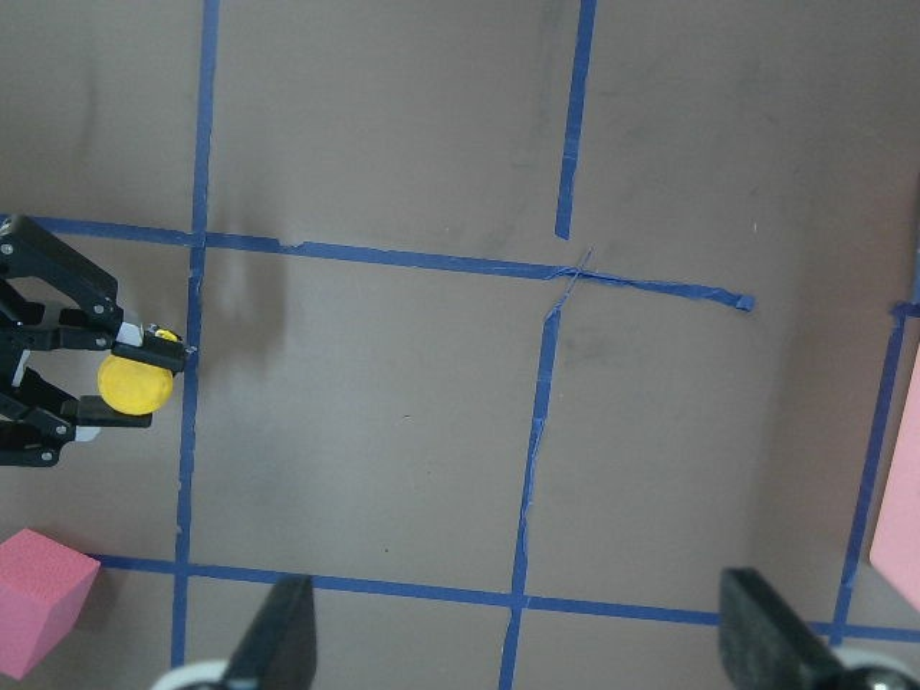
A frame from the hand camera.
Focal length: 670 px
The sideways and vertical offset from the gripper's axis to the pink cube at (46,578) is 29.0 cm to the left and 12.4 cm down.
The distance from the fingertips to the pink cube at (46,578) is 41.2 cm.
